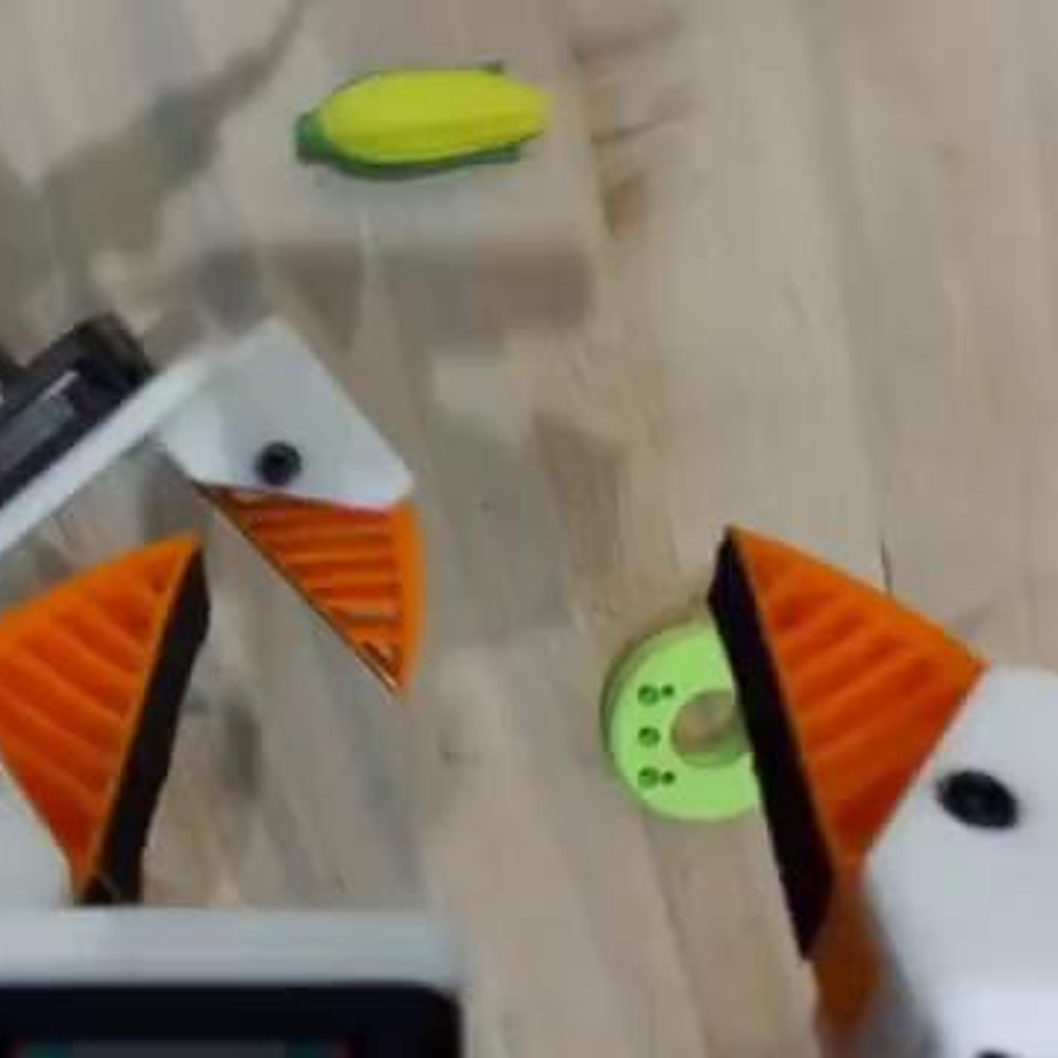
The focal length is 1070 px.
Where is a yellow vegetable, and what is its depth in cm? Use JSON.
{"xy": [427, 119], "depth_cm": 37.0}
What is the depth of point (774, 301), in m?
0.432
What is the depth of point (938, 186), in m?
0.429
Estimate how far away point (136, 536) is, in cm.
42.4
